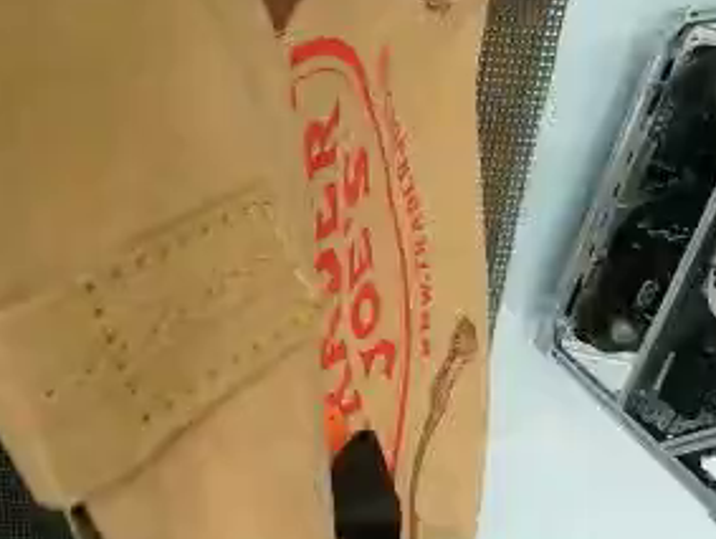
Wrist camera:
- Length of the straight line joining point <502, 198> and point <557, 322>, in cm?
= 75.0
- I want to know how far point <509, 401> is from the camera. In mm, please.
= 1170
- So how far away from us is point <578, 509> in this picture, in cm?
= 126.5
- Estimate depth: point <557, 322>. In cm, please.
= 106.9
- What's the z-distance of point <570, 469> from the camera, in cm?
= 123.3
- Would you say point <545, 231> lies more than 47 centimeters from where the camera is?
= yes
